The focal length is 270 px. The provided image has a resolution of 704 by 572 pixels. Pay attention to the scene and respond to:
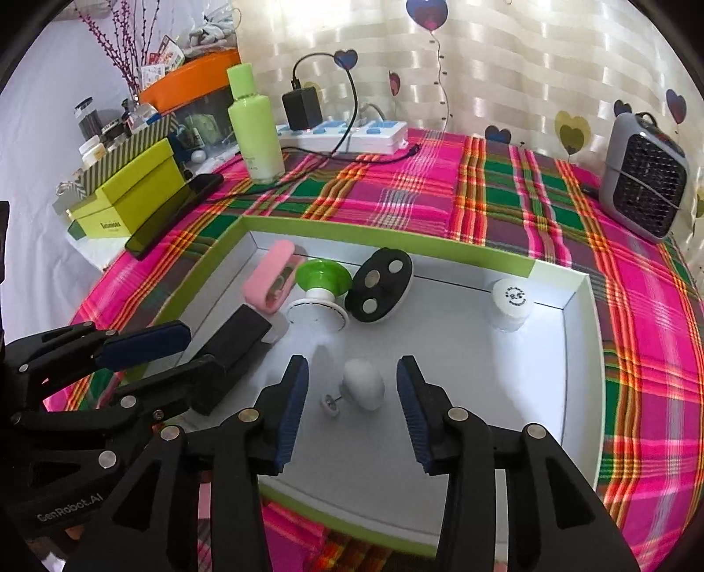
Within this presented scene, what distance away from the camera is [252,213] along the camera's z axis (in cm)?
25.6

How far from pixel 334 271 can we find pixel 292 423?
8.7 centimetres

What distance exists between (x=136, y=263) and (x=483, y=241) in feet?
1.19

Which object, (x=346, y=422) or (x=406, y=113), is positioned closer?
(x=346, y=422)

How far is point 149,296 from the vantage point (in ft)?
0.68

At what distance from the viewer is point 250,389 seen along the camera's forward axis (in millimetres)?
141

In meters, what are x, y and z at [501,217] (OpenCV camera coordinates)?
(0.132, -0.068, 0.203)

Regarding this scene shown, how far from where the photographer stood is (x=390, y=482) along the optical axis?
4.01 inches

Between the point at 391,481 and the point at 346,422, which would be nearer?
the point at 391,481

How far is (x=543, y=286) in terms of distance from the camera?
13.2 cm

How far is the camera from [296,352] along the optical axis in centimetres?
15.1

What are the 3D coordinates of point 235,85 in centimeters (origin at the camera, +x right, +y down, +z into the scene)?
(-12.4, -22.7, 20.6)

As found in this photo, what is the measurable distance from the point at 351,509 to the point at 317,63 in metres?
0.60

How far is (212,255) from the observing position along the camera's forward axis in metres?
0.17

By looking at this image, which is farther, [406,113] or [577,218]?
[406,113]

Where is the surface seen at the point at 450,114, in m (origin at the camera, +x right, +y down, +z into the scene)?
(0.163, -0.294, 0.346)

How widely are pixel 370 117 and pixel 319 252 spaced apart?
13.79 inches

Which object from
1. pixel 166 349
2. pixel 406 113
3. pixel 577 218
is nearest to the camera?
pixel 166 349

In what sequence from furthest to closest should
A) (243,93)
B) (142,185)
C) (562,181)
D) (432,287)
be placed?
(142,185)
(562,181)
(243,93)
(432,287)

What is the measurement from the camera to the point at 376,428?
120 mm

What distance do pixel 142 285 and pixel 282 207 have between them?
0.561 ft

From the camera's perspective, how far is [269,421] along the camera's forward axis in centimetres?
7.6

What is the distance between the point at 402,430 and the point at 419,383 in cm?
3.9
